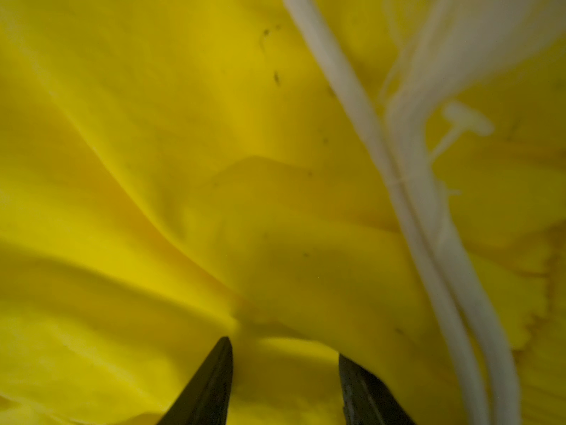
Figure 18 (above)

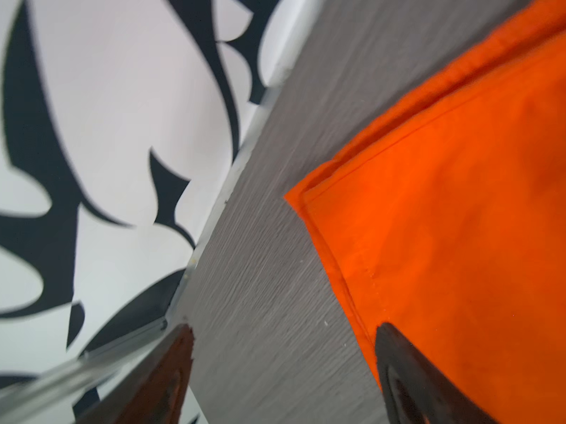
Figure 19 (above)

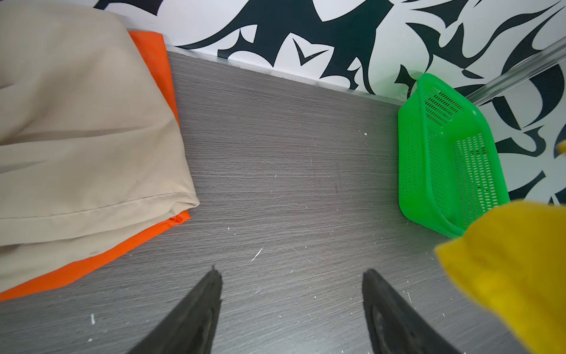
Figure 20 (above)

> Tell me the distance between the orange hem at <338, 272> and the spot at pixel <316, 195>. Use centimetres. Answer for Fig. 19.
6.2
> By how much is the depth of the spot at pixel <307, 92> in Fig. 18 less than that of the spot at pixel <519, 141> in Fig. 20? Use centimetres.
49.4
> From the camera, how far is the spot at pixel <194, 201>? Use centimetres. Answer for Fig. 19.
29.5
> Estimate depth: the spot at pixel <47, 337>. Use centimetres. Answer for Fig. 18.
10.1
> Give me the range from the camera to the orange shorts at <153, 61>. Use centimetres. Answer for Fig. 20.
30.7
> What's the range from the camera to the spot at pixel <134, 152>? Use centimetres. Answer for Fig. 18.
7.7
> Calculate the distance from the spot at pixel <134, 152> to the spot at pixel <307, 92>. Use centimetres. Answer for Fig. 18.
5.7
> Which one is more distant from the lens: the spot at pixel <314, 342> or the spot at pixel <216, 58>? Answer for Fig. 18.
spot at pixel <314, 342>
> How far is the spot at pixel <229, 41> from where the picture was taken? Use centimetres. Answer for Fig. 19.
19.7
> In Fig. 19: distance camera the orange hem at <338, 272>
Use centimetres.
19.8
